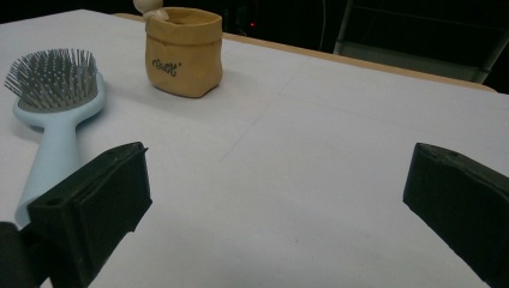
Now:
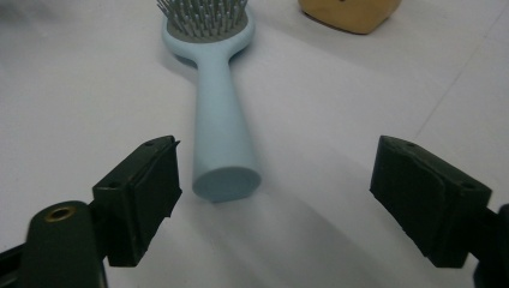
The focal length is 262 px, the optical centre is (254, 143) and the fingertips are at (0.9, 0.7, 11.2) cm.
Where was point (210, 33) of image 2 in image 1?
[59, 104]
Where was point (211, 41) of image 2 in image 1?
[60, 111]
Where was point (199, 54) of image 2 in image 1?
[46, 122]
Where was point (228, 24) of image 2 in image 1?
[76, 97]
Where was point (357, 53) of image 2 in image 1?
[190, 111]
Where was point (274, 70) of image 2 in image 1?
[121, 129]
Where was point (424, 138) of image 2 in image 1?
[227, 161]
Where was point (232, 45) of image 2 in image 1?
[80, 112]
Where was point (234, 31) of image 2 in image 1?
[83, 102]
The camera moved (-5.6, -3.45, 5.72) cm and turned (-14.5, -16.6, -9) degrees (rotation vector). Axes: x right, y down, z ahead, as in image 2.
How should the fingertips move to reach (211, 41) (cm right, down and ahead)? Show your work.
Match in image 1: (60, 111)
Lens distortion: small
Without the rotation = (60, 111) rotated by (14.5, 16.6, 9) degrees = (161, 27)
Shift in x = 161 - 211 = -50 px
Pixels from centre = 161 - 254 = -93 px
Depth = (focal length * move right - pixels from centre * move ahead) / shift = (262 * (-5.6) - (-93) * 5.72) / (-50) = (-1467.2 - (-531.96)) / (-50) = -935.24 / (-50) = 18.7 cm
Right of the camera = (x - centre x) * depth / focal length = (211 - 254) * 18.7 / 262 = -3.1 cm
Down from the camera = (y - centre y) * depth / focal length = (41 - 143) * 18.7 / 262 = -7.3 cm
Offset = (right, down, depth) - fingertips = (-3.1, -7.3, 18.7) - (0.9, 0.7, 11.2) = (-4.0, -8.0, 7.5) cm
Between the fingers? no
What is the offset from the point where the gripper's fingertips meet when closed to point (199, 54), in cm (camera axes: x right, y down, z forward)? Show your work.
Match in image 1: (46, 122)
Lens distortion: small
Without the rotation = (46, 122) rotated by (14.5, 16.6, 9) degrees = (150, 37)
Shift in x = 150 - 199 = -49 px
Pixels from centre = 150 - 254 = -104 px
Depth = (focal length * move right - pixels from centre * move ahead) / shift = (262 * (-5.6) - (-104) * 5.72) / (-49) = (-1467.2 - (-594.88)) / (-49) = -872.32 / (-49) = 17.8 cm
Right of the camera = (x - centre x) * depth / focal length = (199 - 254) * 17.8 / 262 = -3.7 cm
Down from the camera = (y - centre y) * depth / focal length = (54 - 143) * 17.8 / 262 = -6.0 cm
Offset = (right, down, depth) - fingertips = (-3.7, -6.0, 17.8) - (0.9, 0.7, 11.2) = (-4.6, -6.7, 6.6) cm
Between the fingers? no
